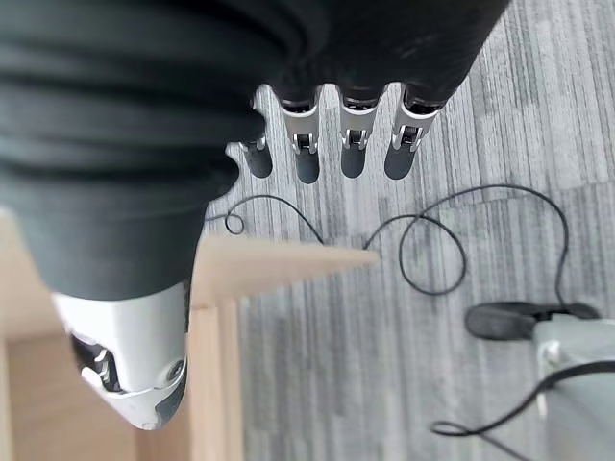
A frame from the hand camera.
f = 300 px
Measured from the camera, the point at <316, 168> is 18.2cm away.
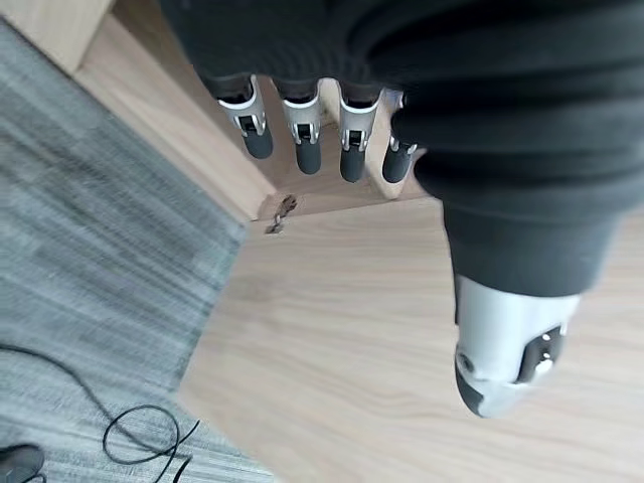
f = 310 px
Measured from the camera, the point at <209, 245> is 73.7cm away.
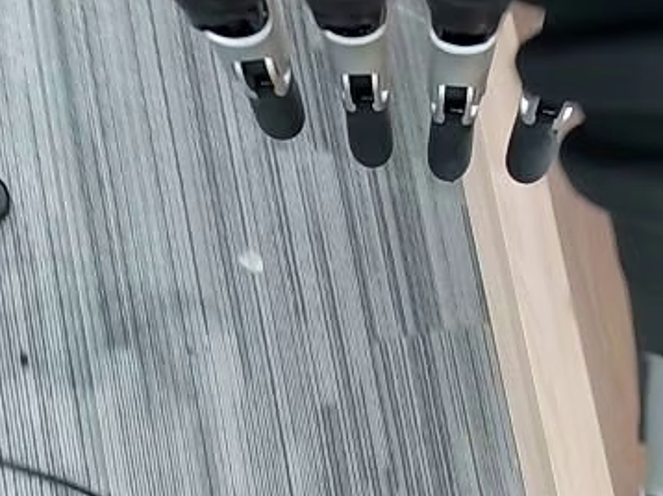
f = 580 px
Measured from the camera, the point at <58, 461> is 57.9cm away.
